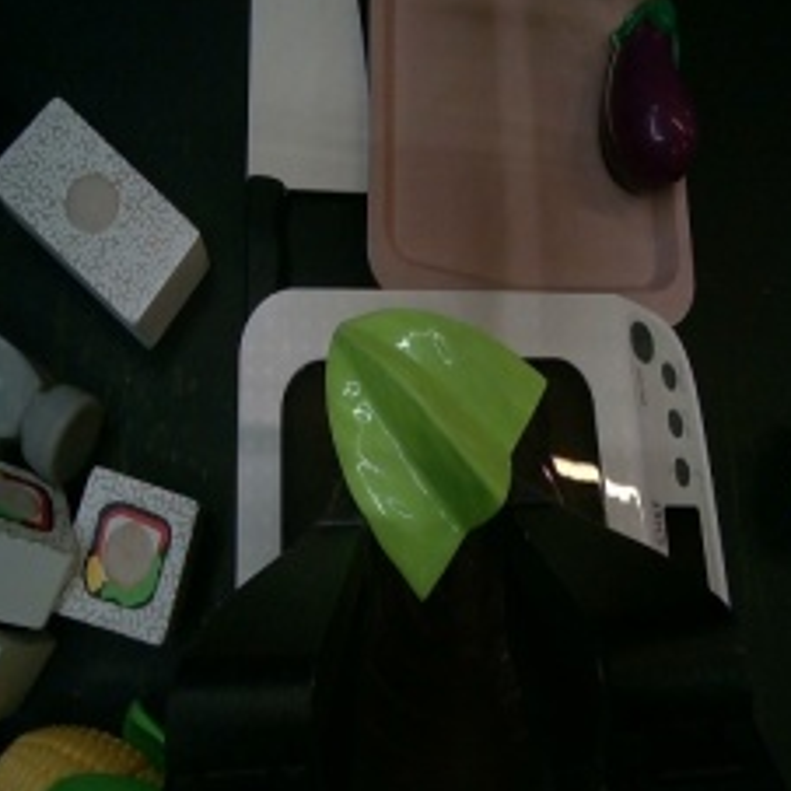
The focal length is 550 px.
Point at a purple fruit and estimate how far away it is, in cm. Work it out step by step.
Pixel: (649, 124)
Opposite edges: (607, 94), (687, 94)
Span in the image = 687 - 607 = 80 px
Physical span: about 3.2 cm
Distance = focal length * physical span / span in the image = 550 * 3.2 / 80 = 22.0 cm
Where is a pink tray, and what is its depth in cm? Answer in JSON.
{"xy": [488, 75], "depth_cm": 24.7}
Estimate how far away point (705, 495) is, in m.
0.21
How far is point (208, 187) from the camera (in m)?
0.22
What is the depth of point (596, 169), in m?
0.25
